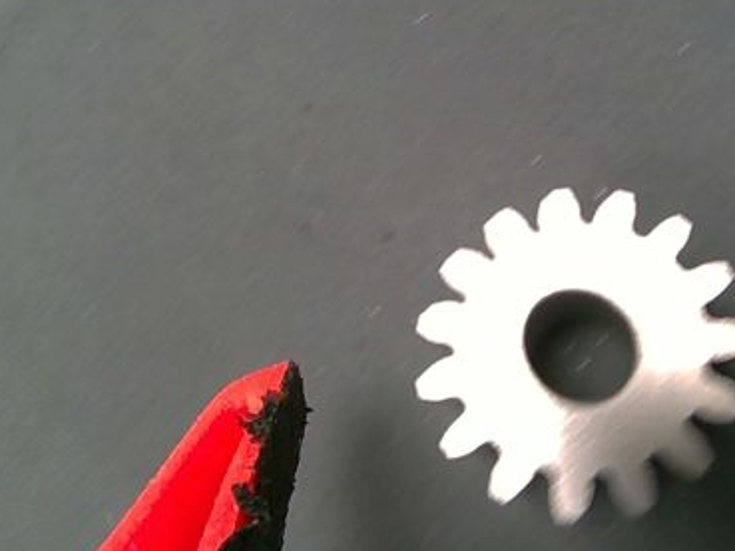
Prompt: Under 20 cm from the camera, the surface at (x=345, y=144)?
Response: yep

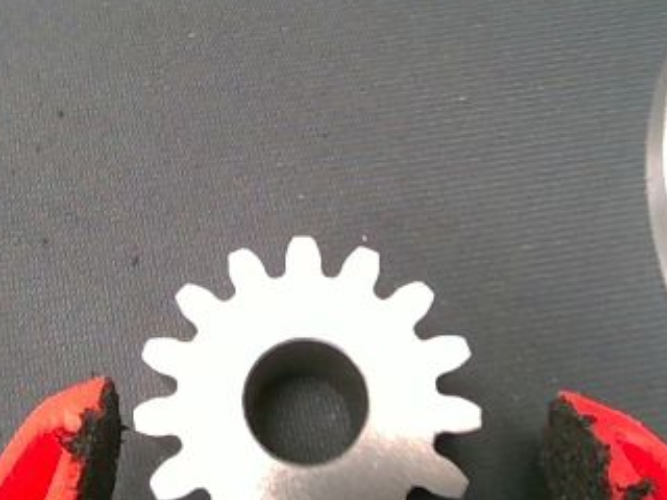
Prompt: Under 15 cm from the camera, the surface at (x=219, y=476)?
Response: yep

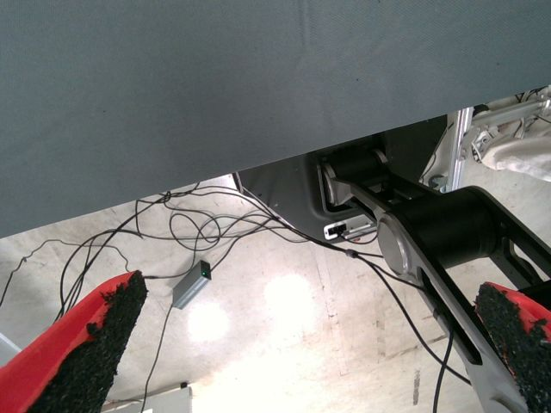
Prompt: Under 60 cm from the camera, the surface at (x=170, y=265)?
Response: nope

